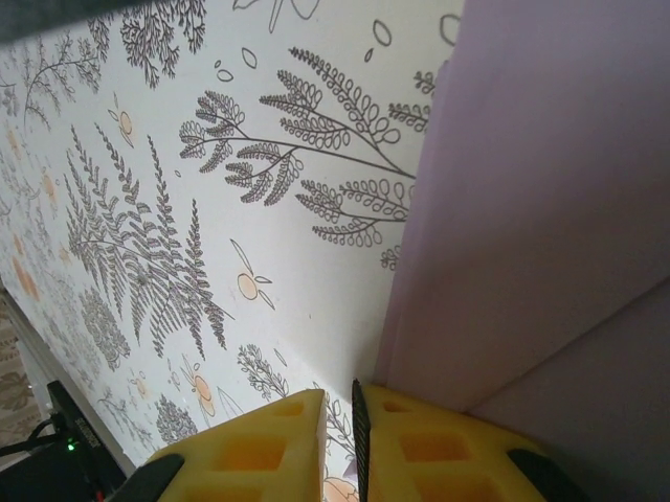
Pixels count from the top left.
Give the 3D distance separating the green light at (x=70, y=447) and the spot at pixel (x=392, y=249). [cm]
roughly 40.8 cm

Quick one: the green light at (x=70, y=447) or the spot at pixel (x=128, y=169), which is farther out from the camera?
the green light at (x=70, y=447)

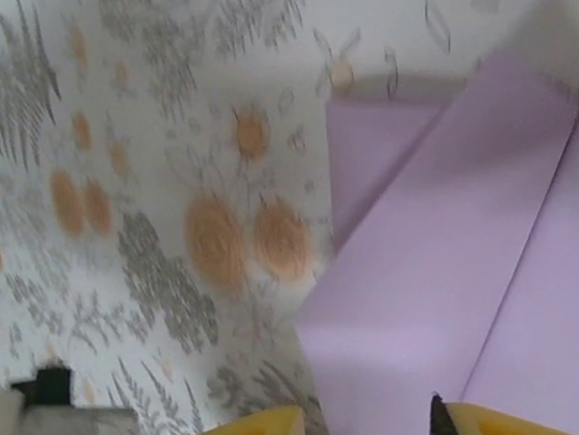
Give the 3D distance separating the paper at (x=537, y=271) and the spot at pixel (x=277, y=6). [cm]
roughly 10.9 cm

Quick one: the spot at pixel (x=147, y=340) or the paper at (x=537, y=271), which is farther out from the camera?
the spot at pixel (x=147, y=340)

